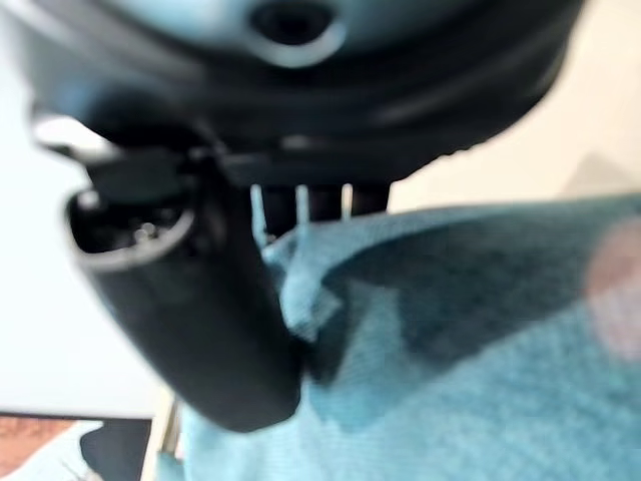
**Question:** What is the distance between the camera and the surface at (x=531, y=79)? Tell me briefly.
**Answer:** Roughly 5.0 centimeters from the viewpoint.

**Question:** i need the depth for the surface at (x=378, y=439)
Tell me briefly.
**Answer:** Approximately 7.6 centimeters.

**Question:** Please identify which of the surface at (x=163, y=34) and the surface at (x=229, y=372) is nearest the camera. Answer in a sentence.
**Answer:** It looks like the surface at (x=163, y=34) is nearer.

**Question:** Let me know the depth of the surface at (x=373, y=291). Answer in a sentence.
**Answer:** The surface at (x=373, y=291) sits about 8.1 centimeters away.

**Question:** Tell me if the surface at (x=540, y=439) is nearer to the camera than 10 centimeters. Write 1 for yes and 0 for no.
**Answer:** 1

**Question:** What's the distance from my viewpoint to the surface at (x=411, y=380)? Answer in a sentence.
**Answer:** The camera is 7.2 centimeters from the surface at (x=411, y=380).

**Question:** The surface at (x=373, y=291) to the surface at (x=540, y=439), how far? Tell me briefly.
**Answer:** About 4.4 centimeters apart.

